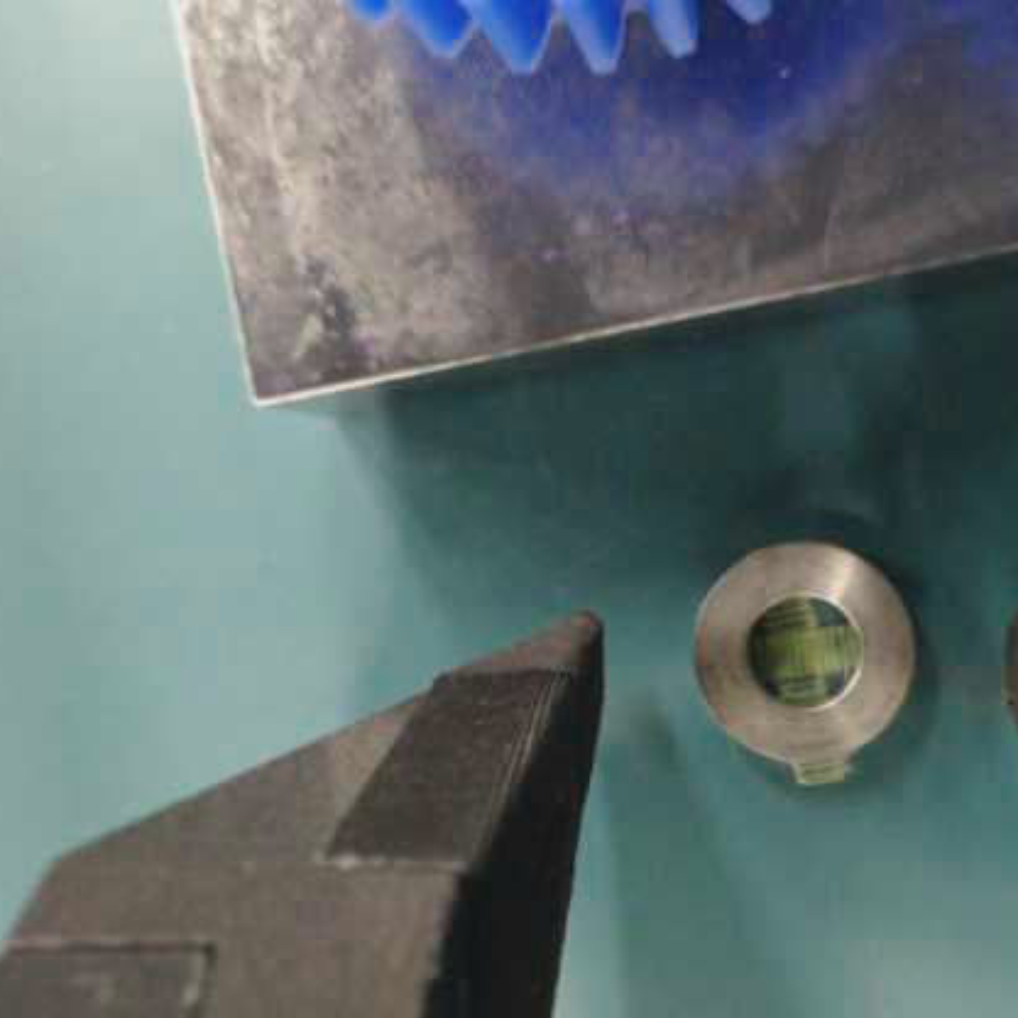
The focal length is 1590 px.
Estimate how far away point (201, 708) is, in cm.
18.2
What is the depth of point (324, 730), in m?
0.181
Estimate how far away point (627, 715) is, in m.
0.179
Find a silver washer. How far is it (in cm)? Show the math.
Position in the image: (816, 740)
Opposite edges: (711, 594), (897, 712)
Apparent size = sqrt((897 - 711)^2 + (712 - 594)^2) = 220 px
True size ≈ 2.4 cm
Distance = focal length * true size / apparent size = 1590 * 2.4 / 220 = 17.3 cm
